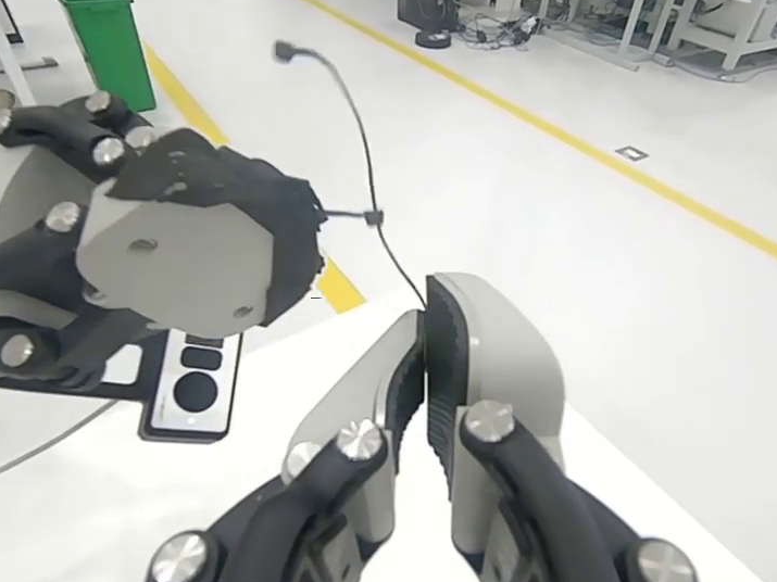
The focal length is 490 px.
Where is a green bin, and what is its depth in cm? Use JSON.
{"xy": [98, 9], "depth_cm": 191.0}
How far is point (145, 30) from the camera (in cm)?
291.1
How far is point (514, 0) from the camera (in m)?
4.097
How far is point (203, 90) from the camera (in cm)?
242.3
